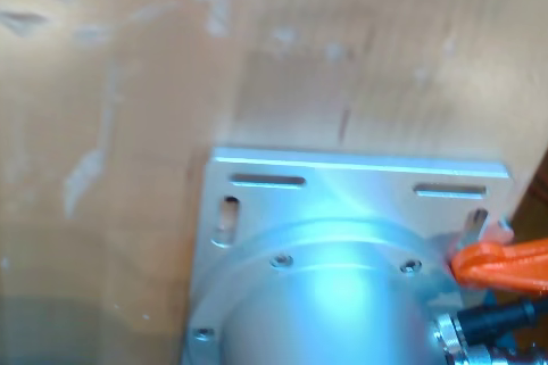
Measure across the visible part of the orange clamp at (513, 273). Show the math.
Real size ≈ 1.8 cm
Edge pixels: (512, 246), (514, 290)
Size in the image = √((514 - 512)² + (290 - 246)²) = 44 px
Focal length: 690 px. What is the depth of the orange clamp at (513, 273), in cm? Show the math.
Depth = focal length · real size / size in the image = 690 · 1.8 / 44 = 28.2 cm
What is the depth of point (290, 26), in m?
0.24
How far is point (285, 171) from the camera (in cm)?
27.2
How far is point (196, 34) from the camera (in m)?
0.24
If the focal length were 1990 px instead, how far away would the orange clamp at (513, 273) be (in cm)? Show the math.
Depth = focal length · real size / size in the image = 1990 · 1.8 / 44 = 81.4 cm
